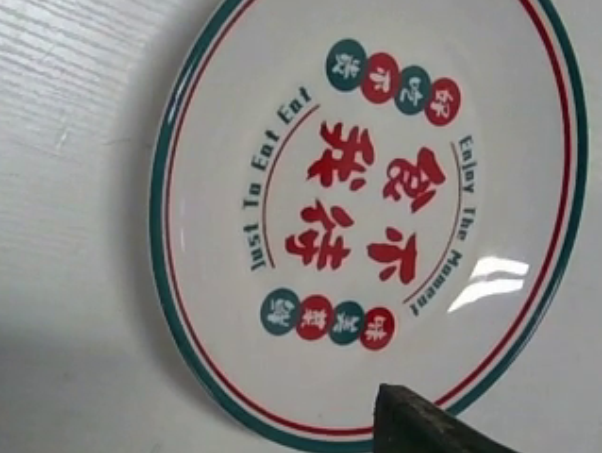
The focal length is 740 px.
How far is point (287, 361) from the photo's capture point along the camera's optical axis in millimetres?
287

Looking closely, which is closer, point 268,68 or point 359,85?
point 268,68

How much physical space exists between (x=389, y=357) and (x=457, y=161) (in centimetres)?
8.3

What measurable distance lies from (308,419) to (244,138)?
0.110 m

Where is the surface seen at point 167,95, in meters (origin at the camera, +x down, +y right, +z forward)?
(-0.044, -0.045, 0.252)

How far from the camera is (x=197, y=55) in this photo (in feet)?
0.796

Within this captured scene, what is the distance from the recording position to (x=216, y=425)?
0.284m

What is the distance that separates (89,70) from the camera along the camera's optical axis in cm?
23.8

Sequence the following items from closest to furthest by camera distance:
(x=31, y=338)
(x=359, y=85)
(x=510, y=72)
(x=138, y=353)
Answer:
1. (x=31, y=338)
2. (x=138, y=353)
3. (x=359, y=85)
4. (x=510, y=72)

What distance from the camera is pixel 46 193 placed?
0.235 meters

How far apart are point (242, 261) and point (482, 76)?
11.8 centimetres

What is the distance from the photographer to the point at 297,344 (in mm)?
289

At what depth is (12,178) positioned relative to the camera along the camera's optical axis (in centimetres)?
22.9

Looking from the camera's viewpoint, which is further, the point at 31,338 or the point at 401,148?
the point at 401,148

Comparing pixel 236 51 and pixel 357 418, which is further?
pixel 357 418

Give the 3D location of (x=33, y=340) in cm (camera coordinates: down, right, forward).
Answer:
(3.8, -9.0, 23.9)

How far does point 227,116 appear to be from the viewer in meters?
0.263

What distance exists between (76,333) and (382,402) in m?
0.139

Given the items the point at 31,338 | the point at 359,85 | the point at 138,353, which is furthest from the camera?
the point at 359,85

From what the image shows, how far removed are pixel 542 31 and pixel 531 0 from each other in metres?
0.013

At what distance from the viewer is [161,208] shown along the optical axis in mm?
243

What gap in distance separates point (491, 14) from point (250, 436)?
185 mm

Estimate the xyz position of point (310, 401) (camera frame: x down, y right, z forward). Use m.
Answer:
(0.068, 0.004, 0.289)
